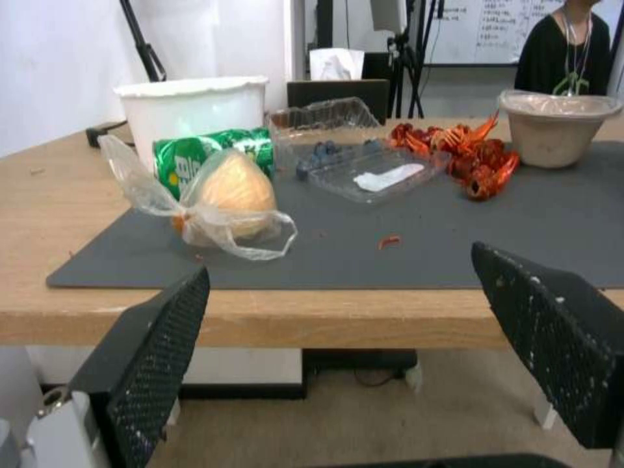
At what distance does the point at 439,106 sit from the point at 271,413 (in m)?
2.330

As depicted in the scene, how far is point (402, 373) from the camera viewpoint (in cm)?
123.7

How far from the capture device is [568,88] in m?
1.680

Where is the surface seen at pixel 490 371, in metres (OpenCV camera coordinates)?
(0.705, 0.398, 1.243)

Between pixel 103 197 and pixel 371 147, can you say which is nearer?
pixel 103 197

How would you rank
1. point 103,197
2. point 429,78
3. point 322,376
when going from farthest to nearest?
point 429,78 → point 322,376 → point 103,197

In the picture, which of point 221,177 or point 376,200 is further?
point 376,200

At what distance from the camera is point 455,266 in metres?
0.266

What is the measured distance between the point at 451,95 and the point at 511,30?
503mm

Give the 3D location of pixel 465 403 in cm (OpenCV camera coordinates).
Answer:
(54.9, 44.8, 112.8)

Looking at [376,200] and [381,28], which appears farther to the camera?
[381,28]

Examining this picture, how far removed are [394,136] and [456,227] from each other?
27.6cm

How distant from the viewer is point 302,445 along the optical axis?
101.7 centimetres

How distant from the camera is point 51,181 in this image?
479 millimetres

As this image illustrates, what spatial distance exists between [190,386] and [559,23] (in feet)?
7.187

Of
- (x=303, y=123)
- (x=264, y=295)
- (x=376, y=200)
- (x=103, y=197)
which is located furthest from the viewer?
(x=303, y=123)

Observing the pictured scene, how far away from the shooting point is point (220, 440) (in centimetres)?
104.3

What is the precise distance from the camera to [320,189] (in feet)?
1.344

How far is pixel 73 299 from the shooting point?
0.245 meters

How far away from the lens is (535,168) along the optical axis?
18.56 inches

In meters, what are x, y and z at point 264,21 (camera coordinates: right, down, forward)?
(-0.113, -0.382, 0.739)

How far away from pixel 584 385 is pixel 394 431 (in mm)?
1105

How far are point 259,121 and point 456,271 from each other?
1.127 ft
